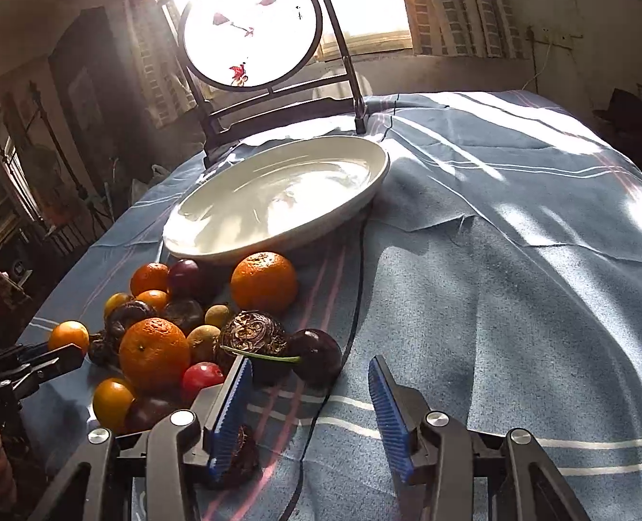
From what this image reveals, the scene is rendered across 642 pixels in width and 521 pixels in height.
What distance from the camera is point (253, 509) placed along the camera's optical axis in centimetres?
9.0

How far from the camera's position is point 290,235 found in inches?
8.15

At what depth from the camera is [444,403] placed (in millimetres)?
105

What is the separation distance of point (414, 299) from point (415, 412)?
0.082 m

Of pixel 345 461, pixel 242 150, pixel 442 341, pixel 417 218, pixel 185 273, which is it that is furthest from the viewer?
pixel 242 150

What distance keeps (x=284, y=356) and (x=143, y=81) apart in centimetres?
144.7

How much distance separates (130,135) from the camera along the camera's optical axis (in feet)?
4.470

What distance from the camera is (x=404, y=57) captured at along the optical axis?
0.939m

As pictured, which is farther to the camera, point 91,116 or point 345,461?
point 91,116

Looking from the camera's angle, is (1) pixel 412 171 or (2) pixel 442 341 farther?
(1) pixel 412 171

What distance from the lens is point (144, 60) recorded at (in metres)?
0.936

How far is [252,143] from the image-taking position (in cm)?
61.6

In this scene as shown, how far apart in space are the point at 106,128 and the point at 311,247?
178.6 centimetres

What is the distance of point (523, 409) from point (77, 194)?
8.643 ft

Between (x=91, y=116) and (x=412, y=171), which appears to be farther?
(x=91, y=116)

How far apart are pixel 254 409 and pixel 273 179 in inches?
11.85

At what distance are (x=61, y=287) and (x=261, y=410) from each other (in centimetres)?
47.5

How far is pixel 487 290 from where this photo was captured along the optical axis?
16.1cm

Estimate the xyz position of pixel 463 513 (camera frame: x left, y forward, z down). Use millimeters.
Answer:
(-30, 38, 51)

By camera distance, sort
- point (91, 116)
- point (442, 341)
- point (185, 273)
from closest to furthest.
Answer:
point (442, 341)
point (185, 273)
point (91, 116)

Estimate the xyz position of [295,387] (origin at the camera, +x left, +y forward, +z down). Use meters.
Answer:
(0.014, 0.148, 0.068)

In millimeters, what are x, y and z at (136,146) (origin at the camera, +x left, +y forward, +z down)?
(1076, 1408, -711)

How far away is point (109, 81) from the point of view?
3.726 ft
